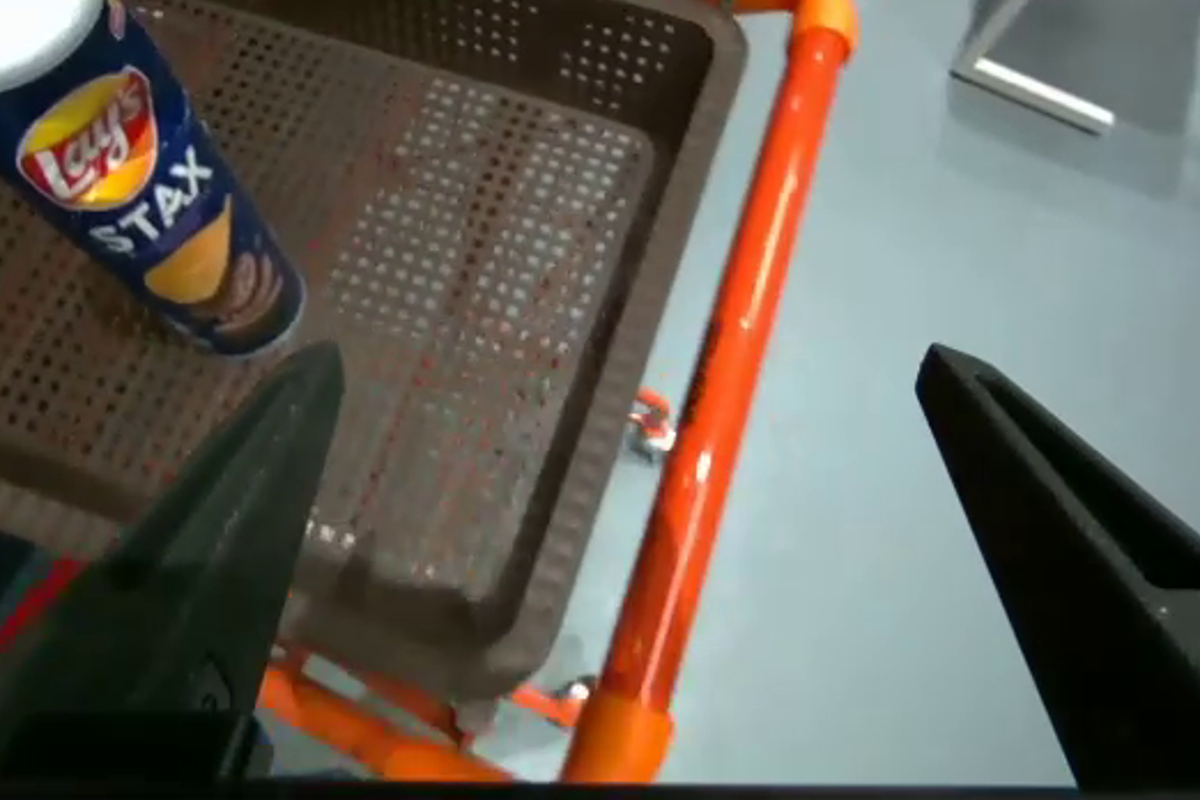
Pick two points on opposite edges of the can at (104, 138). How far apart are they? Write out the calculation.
Actual size ≈ 6.5 cm
Edges: (43, 212), (167, 64)
Size in the image = √((167 - 43)² + (212 - 64)²) = 193 px
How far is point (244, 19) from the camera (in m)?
0.457
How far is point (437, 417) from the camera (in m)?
0.396
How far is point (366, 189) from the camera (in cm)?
43.2
